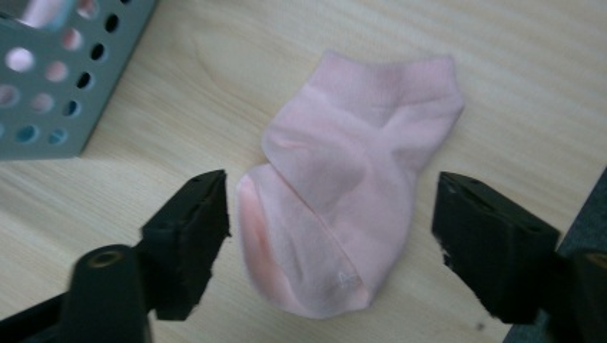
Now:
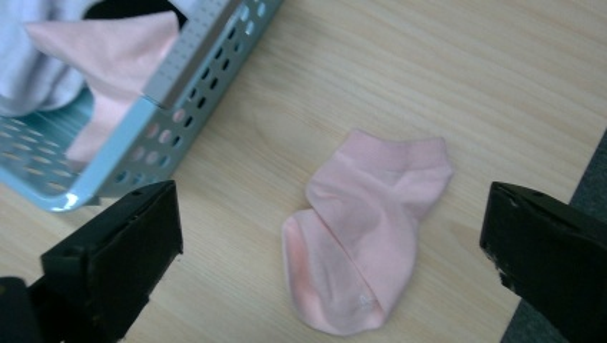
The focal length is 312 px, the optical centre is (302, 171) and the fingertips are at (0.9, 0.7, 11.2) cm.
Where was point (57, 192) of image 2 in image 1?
out of view
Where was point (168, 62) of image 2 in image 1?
out of view
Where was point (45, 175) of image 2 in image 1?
out of view
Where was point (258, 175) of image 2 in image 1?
[204, 122]
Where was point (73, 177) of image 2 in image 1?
out of view
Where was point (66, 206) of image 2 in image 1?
out of view
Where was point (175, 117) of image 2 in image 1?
[64, 42]
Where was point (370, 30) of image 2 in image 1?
out of view
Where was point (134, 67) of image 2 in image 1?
out of view
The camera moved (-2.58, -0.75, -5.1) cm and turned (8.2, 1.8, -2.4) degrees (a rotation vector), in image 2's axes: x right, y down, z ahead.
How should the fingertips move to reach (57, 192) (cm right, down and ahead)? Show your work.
Match in image 1: out of view, so can't triangulate
Estimated depth ≈ 14.6 cm
Right of the camera = (x - centre x) · depth / focal length = (57 - 302) · 14.6 / 312 = -11.5 cm
Down from the camera = (y - centre y) · depth / focal length = (192 - 171) · 14.6 / 312 = 1.0 cm
Offset = (right, down, depth) - fingertips = (-11.5, 1.0, 14.6) - (0.9, 0.7, 11.2) = (-12.4, 0.3, 3.4) cm
Between the fingers? no
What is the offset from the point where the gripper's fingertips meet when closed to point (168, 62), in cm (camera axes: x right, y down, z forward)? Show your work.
Match in image 1: out of view, so can't triangulate
Estimated depth ≈ 14.1 cm
Right of the camera = (x - centre x) · depth / focal length = (168 - 302) · 14.1 / 312 = -6.1 cm
Down from the camera = (y - centre y) · depth / focal length = (62 - 171) · 14.1 / 312 = -4.9 cm
Offset = (right, down, depth) - fingertips = (-6.1, -4.9, 14.1) - (0.9, 0.7, 11.2) = (-7.0, -5.6, 2.9) cm
Between the fingers? no
